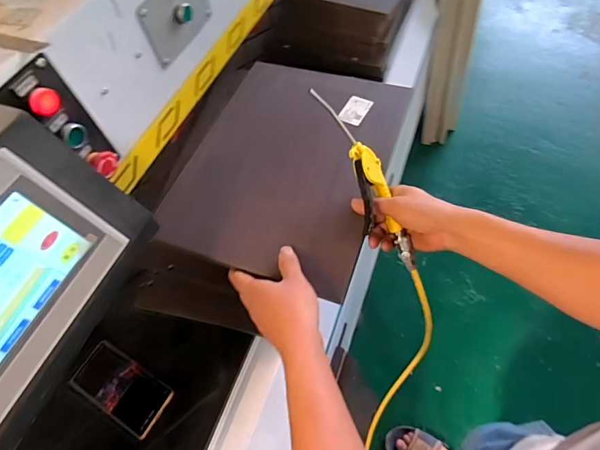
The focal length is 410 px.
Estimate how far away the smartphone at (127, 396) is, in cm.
64.9
